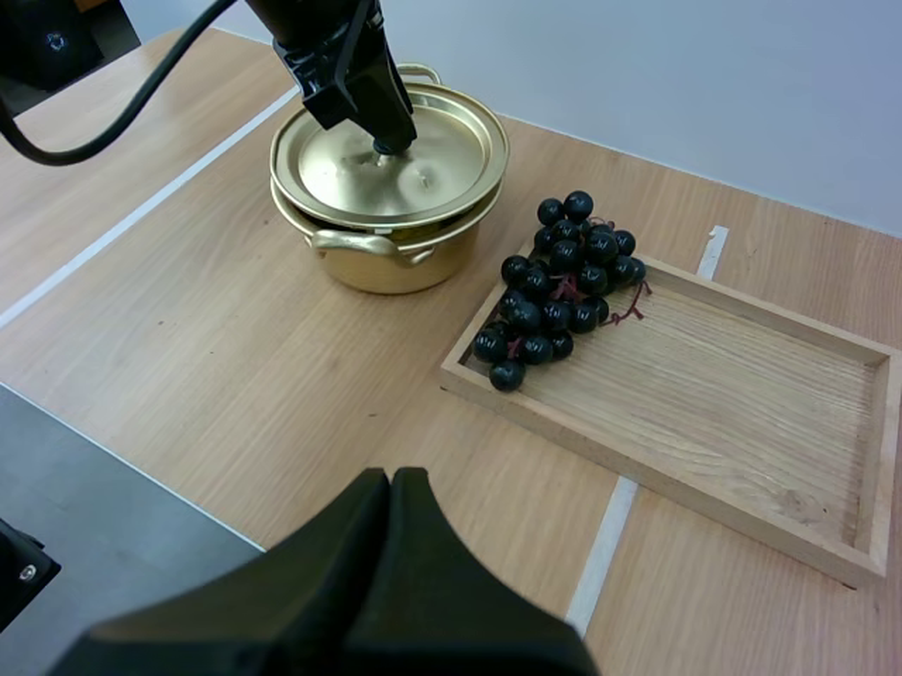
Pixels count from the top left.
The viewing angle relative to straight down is 36 deg.
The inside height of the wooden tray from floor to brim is 0.015 m.
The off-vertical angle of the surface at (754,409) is 90 deg.
